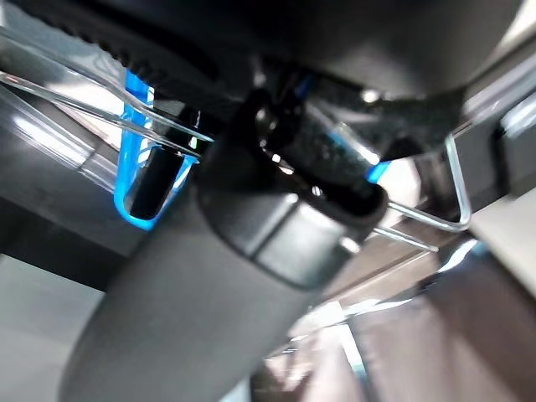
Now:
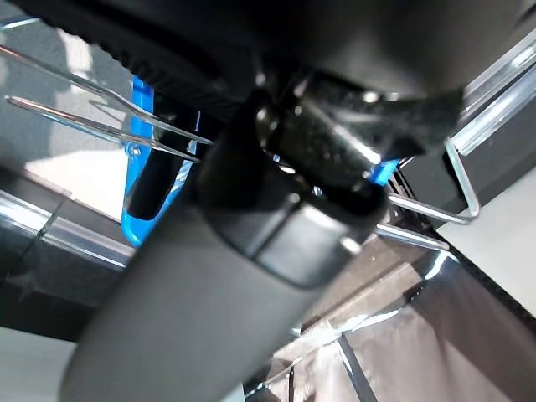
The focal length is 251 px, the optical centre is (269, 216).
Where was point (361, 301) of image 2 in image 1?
[374, 284]
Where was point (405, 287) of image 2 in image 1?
[421, 276]
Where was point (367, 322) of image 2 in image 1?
[377, 307]
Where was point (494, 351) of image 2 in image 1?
[505, 347]
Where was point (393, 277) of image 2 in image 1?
[410, 264]
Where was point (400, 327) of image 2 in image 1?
[409, 316]
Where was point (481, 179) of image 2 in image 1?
[522, 168]
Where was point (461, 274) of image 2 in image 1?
[480, 267]
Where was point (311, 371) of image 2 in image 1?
[311, 350]
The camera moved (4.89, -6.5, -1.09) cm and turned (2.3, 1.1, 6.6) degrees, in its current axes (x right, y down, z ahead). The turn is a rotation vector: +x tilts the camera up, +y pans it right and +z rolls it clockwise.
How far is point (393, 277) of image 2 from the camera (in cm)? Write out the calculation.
In image 1: (410, 264)
Lens distortion: small
Without the rotation = (410, 264) rotated by (-2.3, -1.1, -6.6) degrees = (410, 258)
Disparity in y = 258 - 277 = -19 px
Pixels from centre = 258 - 216 = 42 px
Depth = (focal length · move down - pixels from centre · move ahead) / disparity = (251 · (-6.5) - 42 · (-1.09)) / (-19) = (-1631.5 - (-45.78)) / (-19) = -1585.72 / (-19) = 83.5 cm
